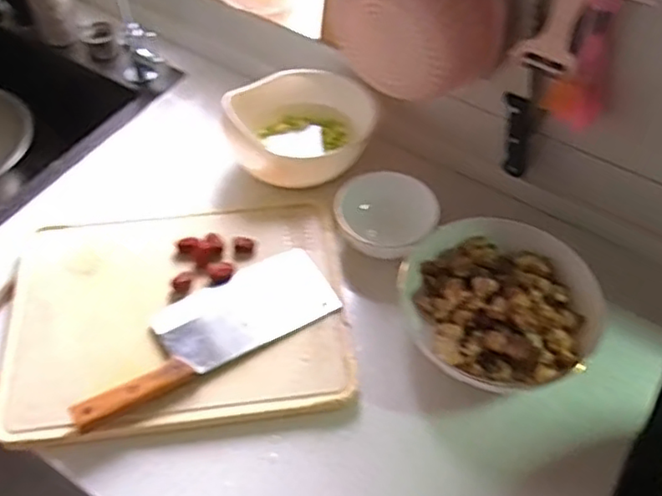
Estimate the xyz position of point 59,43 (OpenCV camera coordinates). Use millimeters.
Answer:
(-439, -330, 1069)

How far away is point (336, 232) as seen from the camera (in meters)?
0.823

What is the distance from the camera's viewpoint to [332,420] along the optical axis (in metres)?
0.691

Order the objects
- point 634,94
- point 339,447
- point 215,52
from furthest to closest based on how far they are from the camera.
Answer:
1. point 215,52
2. point 634,94
3. point 339,447

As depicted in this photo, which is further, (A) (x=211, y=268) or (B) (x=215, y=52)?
(B) (x=215, y=52)

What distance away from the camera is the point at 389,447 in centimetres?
67.7

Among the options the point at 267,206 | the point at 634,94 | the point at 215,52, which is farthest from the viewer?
the point at 215,52

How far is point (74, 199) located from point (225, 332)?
36.8cm

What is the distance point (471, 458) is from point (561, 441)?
0.097m

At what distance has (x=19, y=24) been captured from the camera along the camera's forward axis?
1109 millimetres

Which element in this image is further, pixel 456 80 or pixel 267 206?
pixel 267 206

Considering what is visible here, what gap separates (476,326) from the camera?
715 millimetres

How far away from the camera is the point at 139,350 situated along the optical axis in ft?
2.345

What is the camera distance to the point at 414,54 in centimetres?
73.9

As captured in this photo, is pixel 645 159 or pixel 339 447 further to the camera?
pixel 645 159

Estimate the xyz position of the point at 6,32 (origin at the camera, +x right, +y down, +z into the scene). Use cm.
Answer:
(-56.1, -37.2, 114.3)

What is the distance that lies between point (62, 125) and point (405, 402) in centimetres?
92.2

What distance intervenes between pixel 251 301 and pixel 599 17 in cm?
46.9

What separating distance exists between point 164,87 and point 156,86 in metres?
0.011

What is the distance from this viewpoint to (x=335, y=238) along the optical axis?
821 millimetres

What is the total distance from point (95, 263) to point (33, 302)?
0.080 meters

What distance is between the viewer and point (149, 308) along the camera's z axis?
0.740m

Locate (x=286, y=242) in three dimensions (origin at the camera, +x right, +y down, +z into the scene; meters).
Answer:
(-0.055, -0.007, 0.811)
